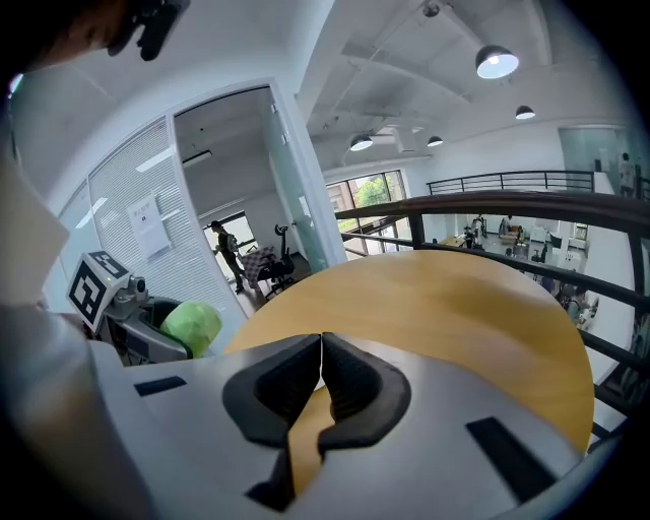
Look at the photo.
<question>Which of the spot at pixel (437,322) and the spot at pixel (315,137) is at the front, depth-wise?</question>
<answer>the spot at pixel (437,322)</answer>
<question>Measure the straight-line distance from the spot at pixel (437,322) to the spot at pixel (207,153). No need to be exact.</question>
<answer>around 3.6 m</answer>
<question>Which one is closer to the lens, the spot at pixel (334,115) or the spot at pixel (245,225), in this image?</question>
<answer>the spot at pixel (334,115)</answer>
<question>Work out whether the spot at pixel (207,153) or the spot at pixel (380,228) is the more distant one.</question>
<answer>the spot at pixel (380,228)</answer>
